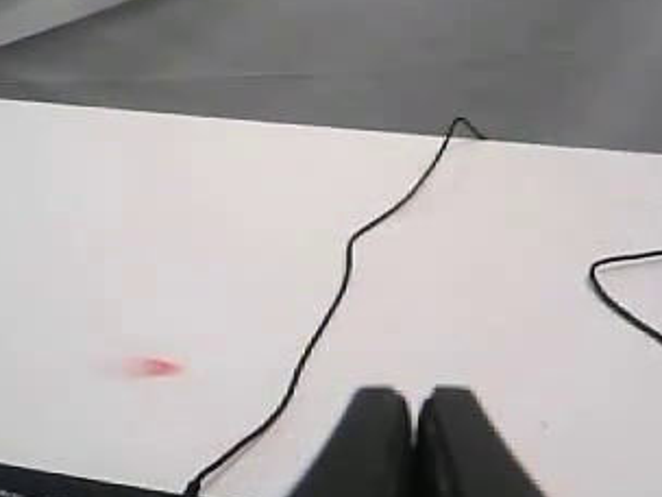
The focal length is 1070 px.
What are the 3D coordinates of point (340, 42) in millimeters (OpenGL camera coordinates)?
(12, 240, -1244)

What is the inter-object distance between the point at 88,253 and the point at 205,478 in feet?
0.656

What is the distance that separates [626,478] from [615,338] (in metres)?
0.096

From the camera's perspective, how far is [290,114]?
1.303 m

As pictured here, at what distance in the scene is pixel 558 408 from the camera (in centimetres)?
45.5

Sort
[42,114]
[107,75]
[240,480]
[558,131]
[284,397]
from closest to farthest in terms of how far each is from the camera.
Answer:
[240,480] → [284,397] → [42,114] → [558,131] → [107,75]

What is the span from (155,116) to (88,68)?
0.608m

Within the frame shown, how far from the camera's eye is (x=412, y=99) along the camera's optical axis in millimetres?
1261

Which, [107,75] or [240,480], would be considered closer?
[240,480]

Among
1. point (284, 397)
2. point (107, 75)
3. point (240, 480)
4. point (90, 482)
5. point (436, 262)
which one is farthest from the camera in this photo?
point (107, 75)

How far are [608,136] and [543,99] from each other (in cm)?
8.8

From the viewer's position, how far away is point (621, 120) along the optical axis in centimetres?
121.9

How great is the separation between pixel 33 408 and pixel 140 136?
0.295 metres

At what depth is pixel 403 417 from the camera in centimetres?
10.8

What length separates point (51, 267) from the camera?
1.881 feet

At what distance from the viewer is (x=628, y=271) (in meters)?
0.554

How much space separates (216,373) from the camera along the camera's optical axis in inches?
19.10

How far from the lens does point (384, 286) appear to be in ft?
1.790

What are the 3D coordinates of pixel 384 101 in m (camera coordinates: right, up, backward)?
(0.064, 0.175, -1.270)

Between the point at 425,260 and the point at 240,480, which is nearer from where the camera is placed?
the point at 240,480

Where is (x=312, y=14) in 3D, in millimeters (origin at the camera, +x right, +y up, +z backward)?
(-21, 270, -1232)

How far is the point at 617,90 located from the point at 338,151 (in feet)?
2.005

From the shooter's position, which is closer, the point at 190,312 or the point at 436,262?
the point at 190,312
